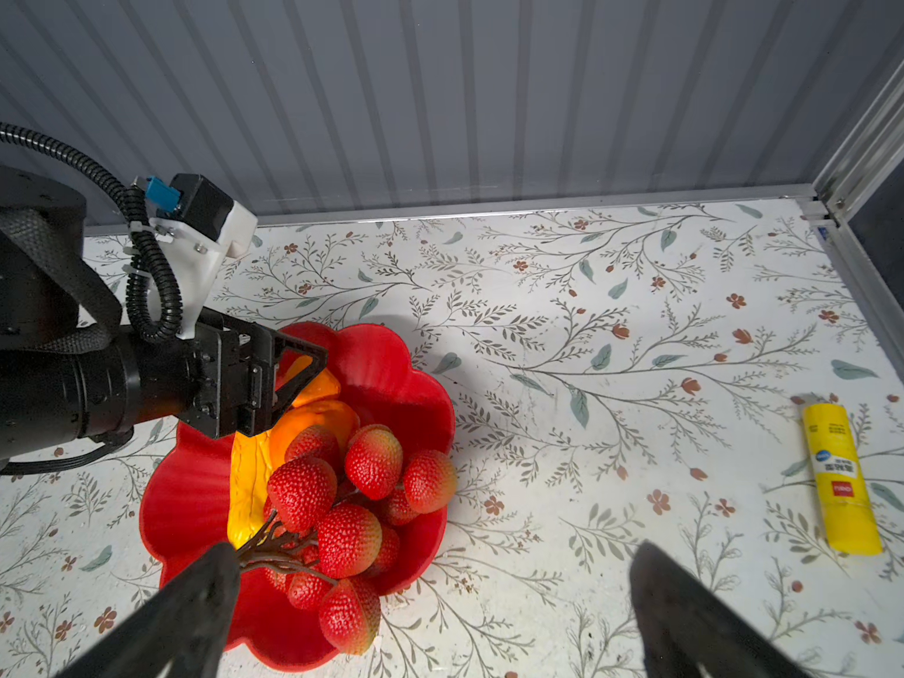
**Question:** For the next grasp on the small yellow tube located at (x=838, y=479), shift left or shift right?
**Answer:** Right.

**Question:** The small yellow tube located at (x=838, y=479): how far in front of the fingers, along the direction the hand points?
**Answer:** 0.141 meters.

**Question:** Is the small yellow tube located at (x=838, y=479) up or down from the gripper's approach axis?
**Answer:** Down.

